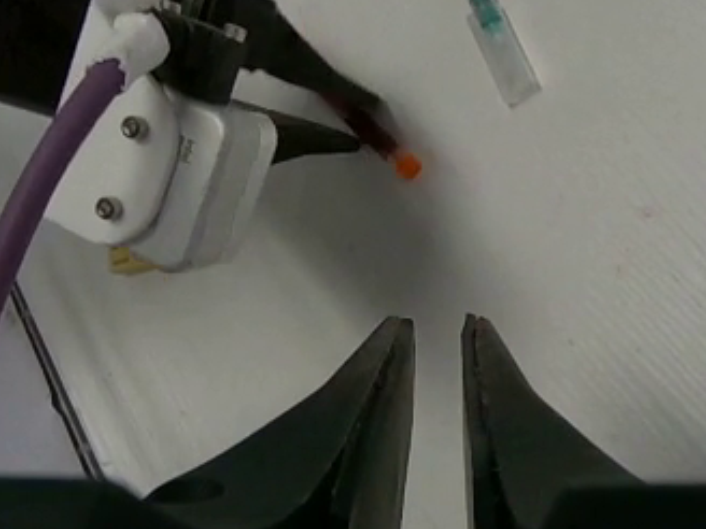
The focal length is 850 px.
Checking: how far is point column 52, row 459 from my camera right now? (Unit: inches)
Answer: 19.2 inches
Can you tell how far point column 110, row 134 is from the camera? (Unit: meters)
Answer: 0.201 meters
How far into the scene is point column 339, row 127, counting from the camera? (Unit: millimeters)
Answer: 368 millimeters
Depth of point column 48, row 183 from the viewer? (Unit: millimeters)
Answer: 187 millimeters
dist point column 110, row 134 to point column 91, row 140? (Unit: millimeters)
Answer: 5 millimeters
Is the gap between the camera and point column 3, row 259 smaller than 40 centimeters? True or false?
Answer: True
